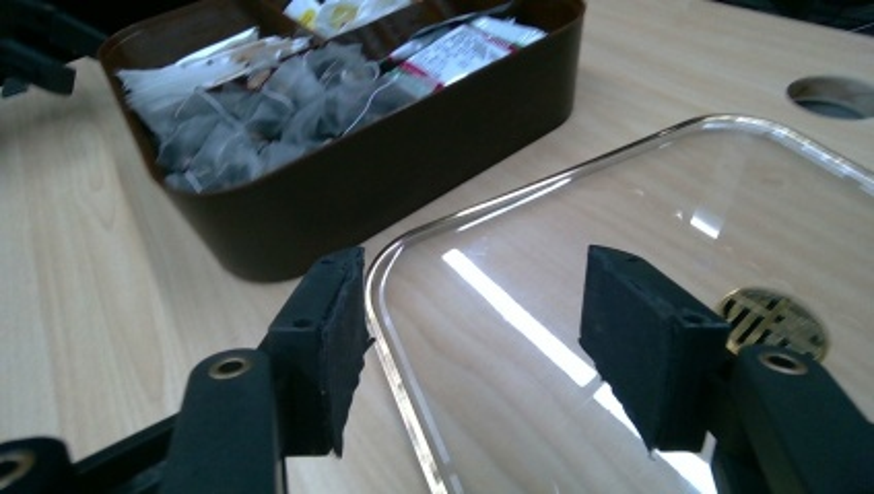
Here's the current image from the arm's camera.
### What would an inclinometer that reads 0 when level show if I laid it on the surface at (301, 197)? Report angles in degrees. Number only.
90

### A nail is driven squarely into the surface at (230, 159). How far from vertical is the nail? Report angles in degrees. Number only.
7

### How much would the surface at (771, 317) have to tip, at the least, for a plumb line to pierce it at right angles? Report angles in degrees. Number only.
6

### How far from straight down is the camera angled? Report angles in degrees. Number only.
42

